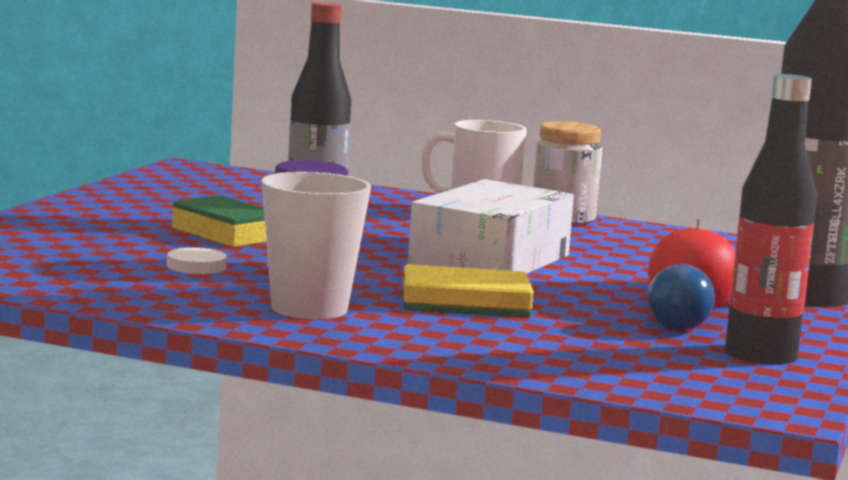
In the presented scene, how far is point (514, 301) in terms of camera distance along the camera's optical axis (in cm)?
154.4

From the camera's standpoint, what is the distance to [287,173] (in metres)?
1.537

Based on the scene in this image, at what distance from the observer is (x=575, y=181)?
190.9cm

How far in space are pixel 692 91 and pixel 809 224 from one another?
71.0cm

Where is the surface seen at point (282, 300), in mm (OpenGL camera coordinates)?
(-118, -51, -1501)

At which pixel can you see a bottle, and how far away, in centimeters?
(774, 235), 143.2 centimeters

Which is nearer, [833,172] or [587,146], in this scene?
[833,172]

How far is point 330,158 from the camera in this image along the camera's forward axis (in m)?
1.768

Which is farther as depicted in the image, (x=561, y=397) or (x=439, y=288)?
(x=439, y=288)

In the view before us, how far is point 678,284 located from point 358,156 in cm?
84.6

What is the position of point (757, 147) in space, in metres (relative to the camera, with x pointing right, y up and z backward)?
(0.394, 0.109, -2.119)

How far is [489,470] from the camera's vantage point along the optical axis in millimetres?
2312

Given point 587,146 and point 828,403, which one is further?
point 587,146

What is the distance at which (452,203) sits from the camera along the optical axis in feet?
5.542

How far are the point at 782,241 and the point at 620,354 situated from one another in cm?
15.8

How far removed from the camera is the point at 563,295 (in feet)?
5.354

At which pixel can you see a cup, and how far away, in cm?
(313,240), 147.4 cm

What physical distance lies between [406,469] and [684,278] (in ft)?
2.993

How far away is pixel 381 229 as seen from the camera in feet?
6.067
